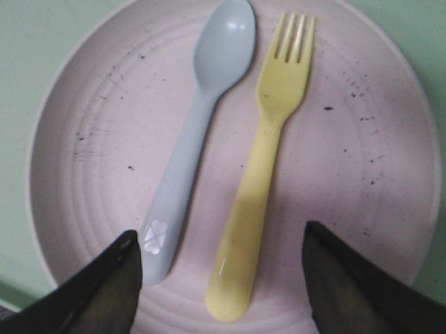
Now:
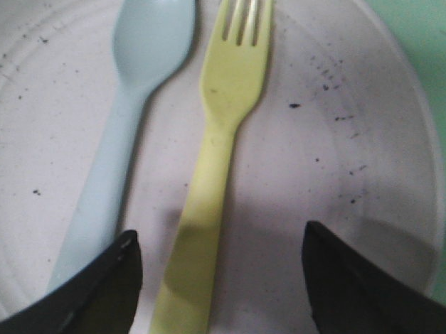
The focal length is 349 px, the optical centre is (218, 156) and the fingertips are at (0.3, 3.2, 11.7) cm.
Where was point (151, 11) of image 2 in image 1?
[223, 36]
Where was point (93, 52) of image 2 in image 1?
[177, 66]
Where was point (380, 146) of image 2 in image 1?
[394, 139]
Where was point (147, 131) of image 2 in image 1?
[215, 125]
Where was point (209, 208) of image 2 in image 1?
[259, 183]
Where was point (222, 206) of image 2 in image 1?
[269, 183]
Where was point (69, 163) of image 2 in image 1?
[155, 147]
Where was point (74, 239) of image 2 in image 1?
[158, 202]
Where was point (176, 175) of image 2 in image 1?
[234, 158]
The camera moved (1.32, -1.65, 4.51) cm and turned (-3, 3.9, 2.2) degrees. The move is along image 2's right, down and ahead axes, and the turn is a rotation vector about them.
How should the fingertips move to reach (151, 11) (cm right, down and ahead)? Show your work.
In image 1: (223, 36)
Lens distortion: small
With the camera's turn undone = (223, 36) rotated by (3, -3.9, -2.2) degrees = (194, 15)
Shift in x = 194 − 151 = 43 px
Pixels from centre = 194 − 218 = -24 px
Depth = (focal length × move right − pixels from centre × move ahead) / shift = (349 × 1.32 − (-24) × 4.51) / 43 = (460.68 − (-108.24)) / 43 = 568.92 / 43 = 13.2 cm
Right of the camera = (x − centre x) × depth / focal length = (151 − 218) × 13.2 / 349 = -2.5 cm
Down from the camera = (y − centre y) × depth / focal length = (11 − 156) × 13.2 / 349 = -5.5 cm
Offset = (right, down, depth) − fingertips = (-2.5, -5.5, 13.2) − (0.3, 3.2, 11.7) = (-2.8, -8.7, 1.5) cm
Between the fingers? no
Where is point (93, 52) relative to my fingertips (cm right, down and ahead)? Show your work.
In image 1: (177, 66)
Lens distortion: small
With the camera's turn undone = (177, 66) rotated by (3, -3.9, -2.2) degrees = (148, 47)
Shift in x = 148 − 93 = 55 px
Pixels from centre = 148 − 218 = -70 px
Depth = (focal length × move right − pixels from centre × move ahead) / shift = (349 × 1.32 − (-70) × 4.51) / 55 = (460.68 − (-315.7)) / 55 = 776.38 / 55 = 14.1 cm
Right of the camera = (x − centre x) × depth / focal length = (93 − 218) × 14.1 / 349 = -5.1 cm
Down from the camera = (y − centre y) × depth / focal length = (52 − 156) × 14.1 / 349 = -4.2 cm
Offset = (right, down, depth) − fingertips = (-5.1, -4.2, 14.1) − (0.3, 3.2, 11.7) = (-5.4, -7.4, 2.4) cm
Between the fingers? no
